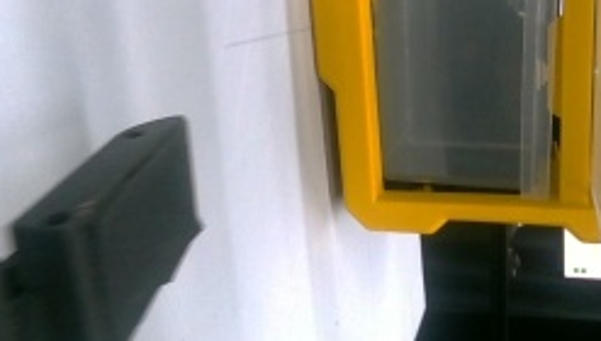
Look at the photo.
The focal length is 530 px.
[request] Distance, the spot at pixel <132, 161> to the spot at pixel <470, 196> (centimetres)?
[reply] The real-world distance between the spot at pixel <132, 161> and the spot at pixel <470, 196> is approximately 19.2 centimetres.
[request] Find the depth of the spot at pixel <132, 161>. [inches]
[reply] The spot at pixel <132, 161> lies at roughly 3.2 inches from the camera.
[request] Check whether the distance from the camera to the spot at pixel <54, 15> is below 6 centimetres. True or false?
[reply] false
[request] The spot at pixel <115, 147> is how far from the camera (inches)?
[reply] The camera is separated from the spot at pixel <115, 147> by 3.4 inches.
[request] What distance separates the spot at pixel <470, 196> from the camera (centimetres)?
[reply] Relative to the camera, the spot at pixel <470, 196> sits at a depth of 24.2 centimetres.
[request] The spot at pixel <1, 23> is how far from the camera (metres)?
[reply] Seen from the camera, the spot at pixel <1, 23> lies at a depth of 0.104 metres.
